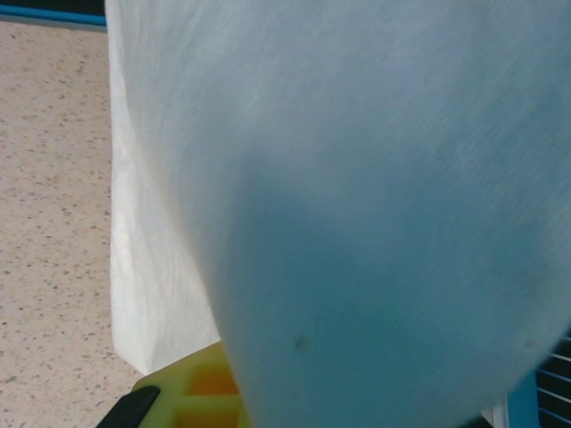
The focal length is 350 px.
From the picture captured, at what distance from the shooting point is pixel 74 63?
0.953ft

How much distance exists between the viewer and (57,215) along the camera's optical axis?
0.902 ft

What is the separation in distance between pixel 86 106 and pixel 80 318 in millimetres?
173

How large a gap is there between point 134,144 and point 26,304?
15.8 centimetres

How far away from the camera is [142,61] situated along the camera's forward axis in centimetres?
21.5

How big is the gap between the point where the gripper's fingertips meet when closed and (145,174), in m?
0.16

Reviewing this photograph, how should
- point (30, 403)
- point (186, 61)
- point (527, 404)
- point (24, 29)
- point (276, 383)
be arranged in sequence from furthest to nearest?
point (527, 404), point (24, 29), point (30, 403), point (186, 61), point (276, 383)

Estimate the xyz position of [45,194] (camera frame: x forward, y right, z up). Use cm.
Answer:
(27.5, -19.2, 1.8)

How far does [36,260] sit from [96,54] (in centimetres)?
17.7

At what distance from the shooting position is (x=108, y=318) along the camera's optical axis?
10.76 inches

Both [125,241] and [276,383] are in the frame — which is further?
[125,241]

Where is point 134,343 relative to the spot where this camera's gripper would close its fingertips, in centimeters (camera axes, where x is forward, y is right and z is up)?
(14.4, -10.5, -5.2)

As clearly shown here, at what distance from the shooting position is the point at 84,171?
28.2 cm

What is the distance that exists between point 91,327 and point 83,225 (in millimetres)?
81

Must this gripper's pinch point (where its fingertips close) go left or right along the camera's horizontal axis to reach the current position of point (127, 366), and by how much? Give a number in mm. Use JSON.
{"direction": "left", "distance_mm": 127}

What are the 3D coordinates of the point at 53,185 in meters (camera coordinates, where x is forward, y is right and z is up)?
(0.277, -0.186, 0.025)

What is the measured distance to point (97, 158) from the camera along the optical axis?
285 millimetres

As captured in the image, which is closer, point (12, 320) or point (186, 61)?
point (186, 61)

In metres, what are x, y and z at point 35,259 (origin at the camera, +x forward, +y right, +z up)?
(0.268, -0.195, -0.032)

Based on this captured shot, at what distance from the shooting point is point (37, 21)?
0.949ft

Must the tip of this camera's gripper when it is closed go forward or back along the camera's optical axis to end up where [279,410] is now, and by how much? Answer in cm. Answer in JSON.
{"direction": "back", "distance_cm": 3.7}

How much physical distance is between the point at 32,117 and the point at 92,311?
164 mm

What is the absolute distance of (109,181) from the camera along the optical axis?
0.28m

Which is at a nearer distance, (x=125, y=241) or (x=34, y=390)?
(x=125, y=241)

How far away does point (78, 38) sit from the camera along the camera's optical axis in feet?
0.96

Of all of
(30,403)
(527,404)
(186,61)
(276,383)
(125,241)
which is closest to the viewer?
(276,383)

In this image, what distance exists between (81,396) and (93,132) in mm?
208
